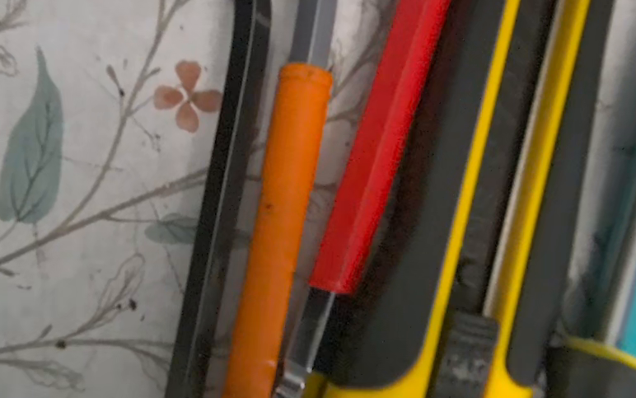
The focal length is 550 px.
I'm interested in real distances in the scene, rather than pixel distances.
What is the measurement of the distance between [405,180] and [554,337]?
0.04 m

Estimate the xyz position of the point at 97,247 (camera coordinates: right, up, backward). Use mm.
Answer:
(-49, -10, -117)

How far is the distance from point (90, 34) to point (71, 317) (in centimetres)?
5.8

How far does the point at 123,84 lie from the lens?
12.0cm

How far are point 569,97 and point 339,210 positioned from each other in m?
0.05

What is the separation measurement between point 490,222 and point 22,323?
0.10 meters

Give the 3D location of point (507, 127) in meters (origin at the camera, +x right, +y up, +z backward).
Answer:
(0.037, 0.013, -0.120)

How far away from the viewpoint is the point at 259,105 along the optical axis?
0.12m

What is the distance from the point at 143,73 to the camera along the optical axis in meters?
0.12

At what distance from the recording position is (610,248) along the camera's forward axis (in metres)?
0.13

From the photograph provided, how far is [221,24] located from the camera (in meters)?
0.12

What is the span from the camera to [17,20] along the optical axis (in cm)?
11.7

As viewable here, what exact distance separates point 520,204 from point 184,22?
0.08m

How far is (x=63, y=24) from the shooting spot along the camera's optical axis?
0.389 feet

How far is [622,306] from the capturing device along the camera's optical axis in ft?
0.40

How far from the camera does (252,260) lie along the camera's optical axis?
0.372 ft

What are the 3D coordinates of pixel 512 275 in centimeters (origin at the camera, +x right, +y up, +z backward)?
(3.7, -1.5, -11.4)

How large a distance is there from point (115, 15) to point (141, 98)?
1.8 cm
